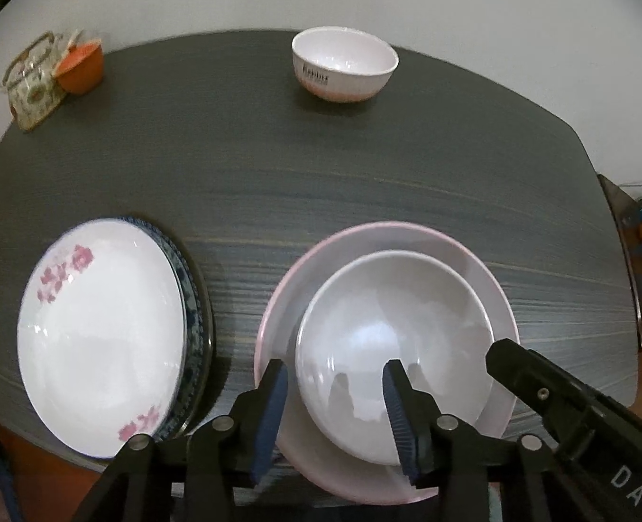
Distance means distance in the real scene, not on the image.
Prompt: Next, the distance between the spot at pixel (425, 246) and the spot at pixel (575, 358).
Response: About 27.8 centimetres

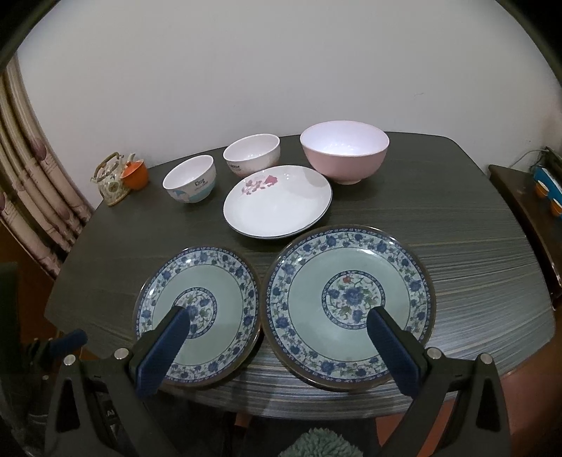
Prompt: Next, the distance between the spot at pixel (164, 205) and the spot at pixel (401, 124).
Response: About 63.7 centimetres

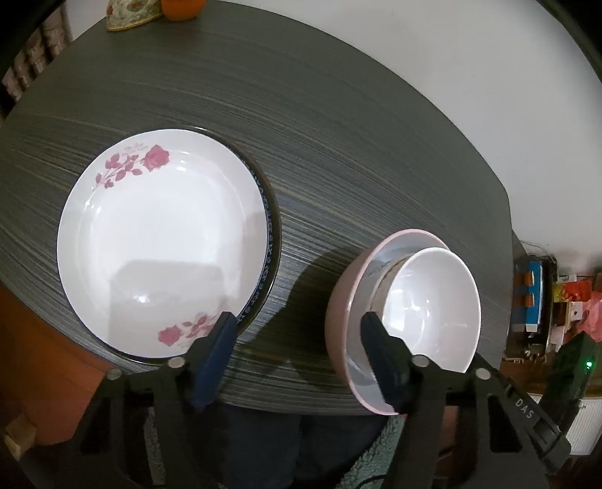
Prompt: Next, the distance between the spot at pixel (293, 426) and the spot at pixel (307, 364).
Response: About 7.6 centimetres

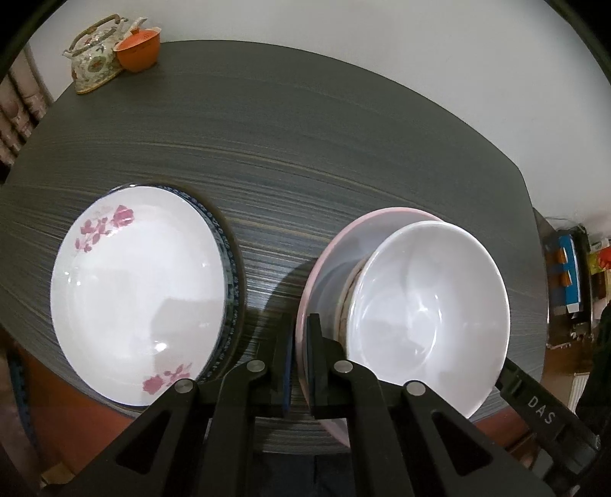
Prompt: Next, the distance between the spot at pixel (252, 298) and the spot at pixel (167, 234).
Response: About 8.9 centimetres

